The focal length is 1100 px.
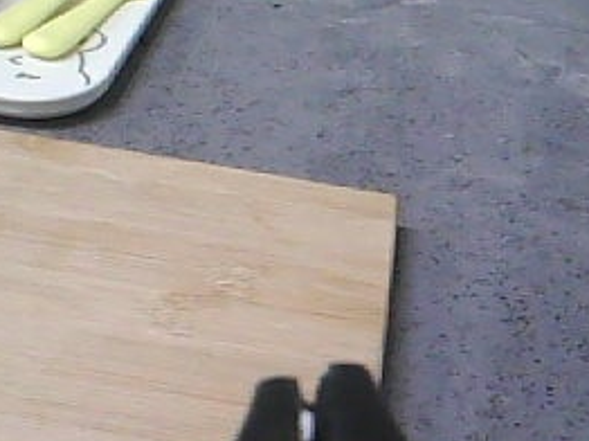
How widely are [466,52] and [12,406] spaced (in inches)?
14.49

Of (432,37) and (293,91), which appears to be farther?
(432,37)

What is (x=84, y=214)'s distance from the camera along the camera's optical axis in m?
0.398

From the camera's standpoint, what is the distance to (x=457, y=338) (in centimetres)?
38.7

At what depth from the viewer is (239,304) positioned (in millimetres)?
364

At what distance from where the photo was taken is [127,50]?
0.532 meters

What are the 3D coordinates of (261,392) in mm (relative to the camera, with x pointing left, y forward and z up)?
(3, 108, -17)

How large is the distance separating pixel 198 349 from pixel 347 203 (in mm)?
104

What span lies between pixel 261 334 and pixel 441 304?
8.1 cm

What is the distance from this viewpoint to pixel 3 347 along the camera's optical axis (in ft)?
1.100

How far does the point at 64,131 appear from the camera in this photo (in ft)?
1.582

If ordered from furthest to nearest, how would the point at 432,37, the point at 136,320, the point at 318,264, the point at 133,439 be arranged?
the point at 432,37 → the point at 318,264 → the point at 136,320 → the point at 133,439

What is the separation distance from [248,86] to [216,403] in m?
0.246

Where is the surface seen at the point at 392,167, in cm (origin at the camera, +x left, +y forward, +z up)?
(-4.3, 48.5, 2.3)

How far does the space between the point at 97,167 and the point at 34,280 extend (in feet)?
0.245

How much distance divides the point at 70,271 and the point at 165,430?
8.1 cm

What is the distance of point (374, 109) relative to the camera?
533mm

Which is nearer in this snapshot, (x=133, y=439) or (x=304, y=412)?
(x=304, y=412)

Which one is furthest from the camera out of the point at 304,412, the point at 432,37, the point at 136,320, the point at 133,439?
the point at 432,37

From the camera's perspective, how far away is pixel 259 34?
1.951ft

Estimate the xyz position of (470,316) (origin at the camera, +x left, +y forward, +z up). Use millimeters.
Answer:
(-63, 400, -34)

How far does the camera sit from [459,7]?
2.186 feet

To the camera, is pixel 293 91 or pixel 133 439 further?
pixel 293 91
